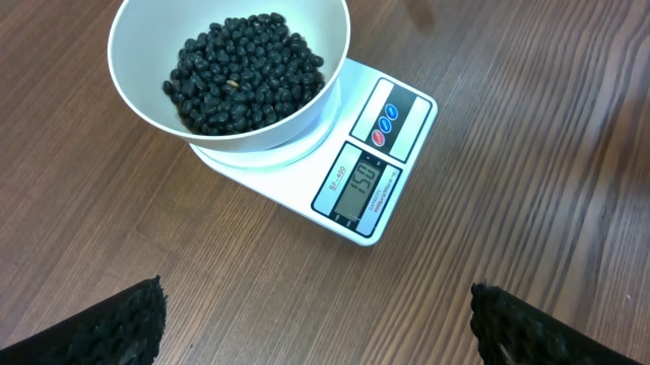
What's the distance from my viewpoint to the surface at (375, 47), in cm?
34.4 cm

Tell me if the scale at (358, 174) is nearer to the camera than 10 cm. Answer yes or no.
no

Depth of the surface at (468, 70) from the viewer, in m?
0.334 m

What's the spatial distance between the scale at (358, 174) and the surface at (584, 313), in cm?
21.6 cm

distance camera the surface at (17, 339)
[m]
0.265 m

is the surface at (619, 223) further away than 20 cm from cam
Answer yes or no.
yes

